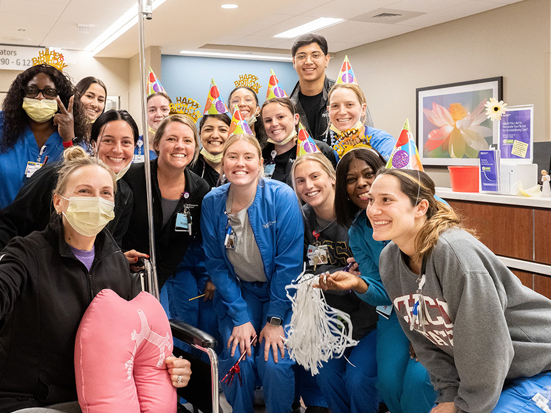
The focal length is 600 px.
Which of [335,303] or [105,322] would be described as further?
[335,303]

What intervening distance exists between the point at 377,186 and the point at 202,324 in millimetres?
1434

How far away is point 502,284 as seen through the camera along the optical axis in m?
1.96

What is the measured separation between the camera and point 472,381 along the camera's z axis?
1.89m

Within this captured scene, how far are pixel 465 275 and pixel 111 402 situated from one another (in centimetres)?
112

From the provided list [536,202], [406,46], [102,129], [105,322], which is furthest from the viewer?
[406,46]

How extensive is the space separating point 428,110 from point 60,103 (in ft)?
20.8

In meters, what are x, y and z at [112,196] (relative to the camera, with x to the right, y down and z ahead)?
(-0.55, -0.03, 1.97)

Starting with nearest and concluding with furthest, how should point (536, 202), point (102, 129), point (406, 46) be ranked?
point (102, 129) < point (536, 202) < point (406, 46)

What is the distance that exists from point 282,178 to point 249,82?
1.20 meters

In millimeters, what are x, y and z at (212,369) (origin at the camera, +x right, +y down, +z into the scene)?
(-203, 526, 1925)

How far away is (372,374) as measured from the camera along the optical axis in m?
2.72

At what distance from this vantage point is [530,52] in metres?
6.64

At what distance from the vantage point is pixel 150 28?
7471 mm

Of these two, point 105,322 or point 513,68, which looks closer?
point 105,322

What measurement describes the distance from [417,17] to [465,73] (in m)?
0.90

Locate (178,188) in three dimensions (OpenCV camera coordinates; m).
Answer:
(-0.47, -0.09, 2.92)

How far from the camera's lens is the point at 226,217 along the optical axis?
9.25ft

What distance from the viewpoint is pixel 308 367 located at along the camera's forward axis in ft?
8.75

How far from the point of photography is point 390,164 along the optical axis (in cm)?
257

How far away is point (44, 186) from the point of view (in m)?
2.18

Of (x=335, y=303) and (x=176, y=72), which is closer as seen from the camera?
(x=335, y=303)

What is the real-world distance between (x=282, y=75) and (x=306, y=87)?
22.6 feet
